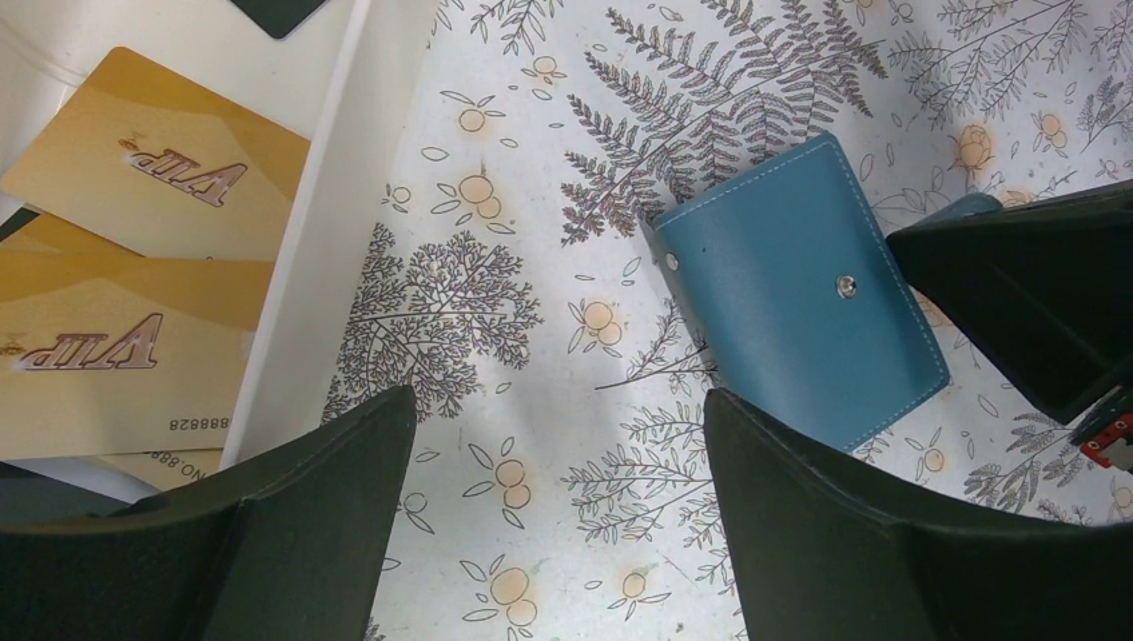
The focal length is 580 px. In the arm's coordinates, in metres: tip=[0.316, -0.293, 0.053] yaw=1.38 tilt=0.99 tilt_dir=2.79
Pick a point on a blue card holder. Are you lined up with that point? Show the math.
Blue card holder: pixel (784, 279)
Spot straight below the gripper: (530, 395)
Gap right in the image: about 0.082 m
Gap up in the image: about 0.039 m
Image right, in the arm's axes = (cos(yaw), sin(yaw)) = (cos(1.38), sin(1.38)) = (0.190, 0.982)
Image up, in the arm's axes = (-sin(yaw), cos(yaw)) = (-0.982, 0.190)
Move = gap right * image right + gap up * image up = 0.082 * (0.190, 0.982) + 0.039 * (-0.982, 0.190) = (-0.023, 0.088) m
New position = tip + move = (0.316, -0.293) + (-0.023, 0.088) = (0.293, -0.205) m
Length of the move = sqrt((-0.023)^2 + 0.088^2) = 0.091 m
Lined up (within 0.02 m)? 0.091 >= 0.02, so no
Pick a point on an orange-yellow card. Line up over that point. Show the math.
Orange-yellow card: pixel (155, 163)
Spot straight below the gripper: (530, 395)
Gap right in the image: about -0.113 m
Gap up in the image: about 0.068 m
Image right, in the arm's axes = (cos(yaw), sin(yaw)) = (cos(1.38), sin(1.38)) = (0.190, 0.982)
Image up, in the arm's axes = (-sin(yaw), cos(yaw)) = (-0.982, 0.190)
Move = gap right * image right + gap up * image up = -0.113 * (0.190, 0.982) + 0.068 * (-0.982, 0.190) = (-0.088, -0.098) m
New position = tip + move = (0.316, -0.293) + (-0.088, -0.098) = (0.228, -0.391) m
Length of the move = sqrt((-0.088)^2 + (-0.098)^2) = 0.132 m
Already lined up (within 0.02 m)? 0.132 >= 0.02, so no
